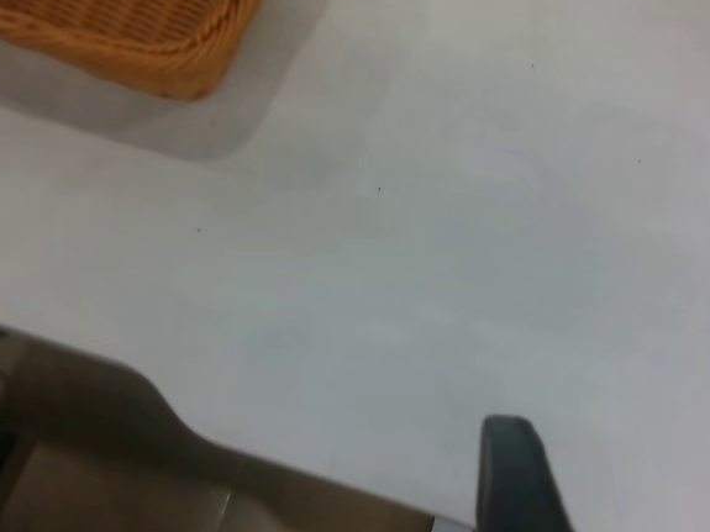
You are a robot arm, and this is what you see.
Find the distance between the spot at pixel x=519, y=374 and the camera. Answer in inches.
16.3

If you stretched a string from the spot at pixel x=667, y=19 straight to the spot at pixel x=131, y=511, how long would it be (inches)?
41.6

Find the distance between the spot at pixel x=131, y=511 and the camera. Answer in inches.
47.2

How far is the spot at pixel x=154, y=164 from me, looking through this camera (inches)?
17.3

